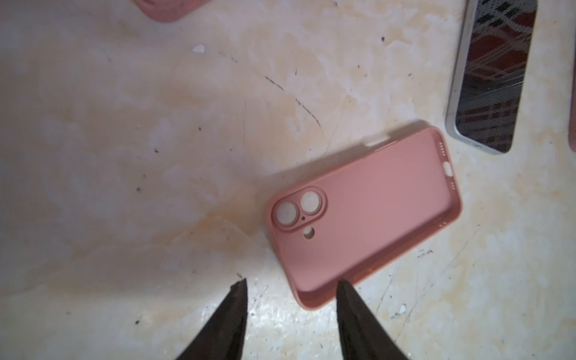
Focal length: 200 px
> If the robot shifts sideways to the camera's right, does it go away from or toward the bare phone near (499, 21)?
toward
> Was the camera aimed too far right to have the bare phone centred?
no
